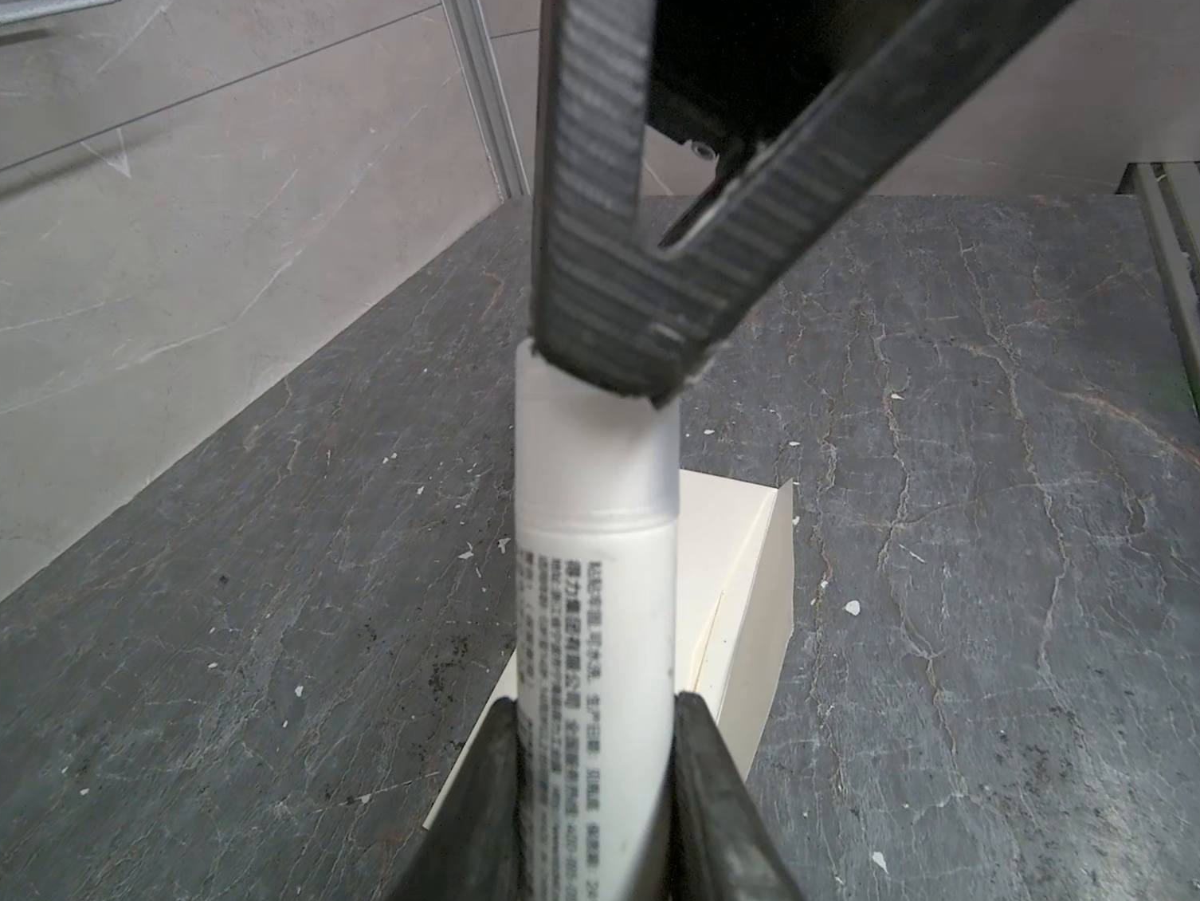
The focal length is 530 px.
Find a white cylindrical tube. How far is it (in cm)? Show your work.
Position in the image: (624, 710)
Endpoints: (518, 637), (673, 637)
Size in pixels = 673 − 518 = 155 px
True size ≈ 2.2 cm
Distance from the camera = focal length × true size / size in pixels = 530 × 2.2 / 155 = 7.5 cm
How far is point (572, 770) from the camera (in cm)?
7.3
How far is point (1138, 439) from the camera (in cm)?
30.1
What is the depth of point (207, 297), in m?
0.51
